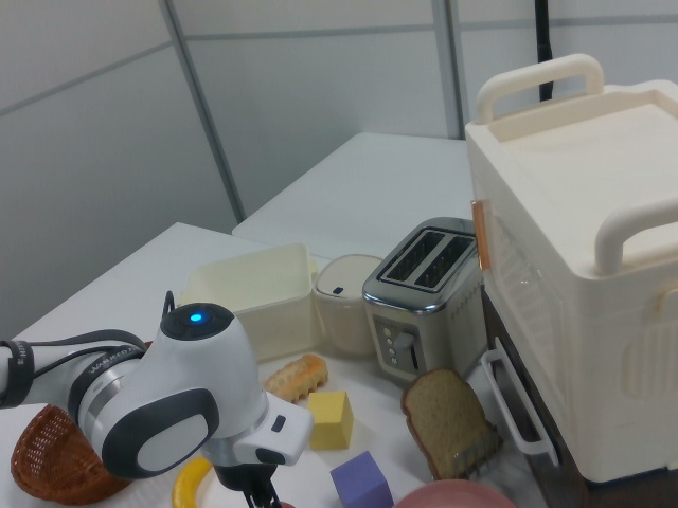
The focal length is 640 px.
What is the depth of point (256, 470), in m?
0.721
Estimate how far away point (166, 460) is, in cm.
60.7
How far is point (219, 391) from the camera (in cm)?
63.3
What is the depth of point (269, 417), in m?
0.699
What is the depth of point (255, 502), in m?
0.741
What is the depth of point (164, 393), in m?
0.600
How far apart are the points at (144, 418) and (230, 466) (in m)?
0.162
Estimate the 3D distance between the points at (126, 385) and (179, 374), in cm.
5.1
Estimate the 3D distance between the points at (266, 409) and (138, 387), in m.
0.154
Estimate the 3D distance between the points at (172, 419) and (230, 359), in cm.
7.7
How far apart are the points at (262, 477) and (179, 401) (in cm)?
18.2
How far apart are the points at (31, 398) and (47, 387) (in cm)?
1.7
